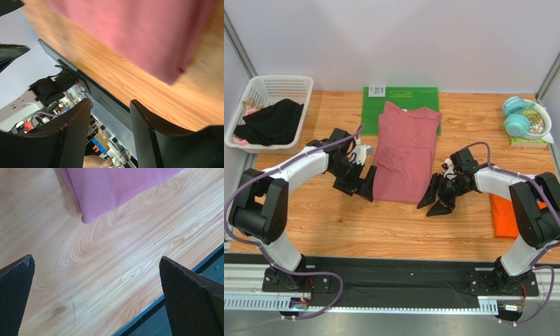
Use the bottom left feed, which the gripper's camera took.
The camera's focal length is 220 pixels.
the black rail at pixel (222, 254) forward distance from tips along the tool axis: 5.0 in
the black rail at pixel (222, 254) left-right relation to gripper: Right
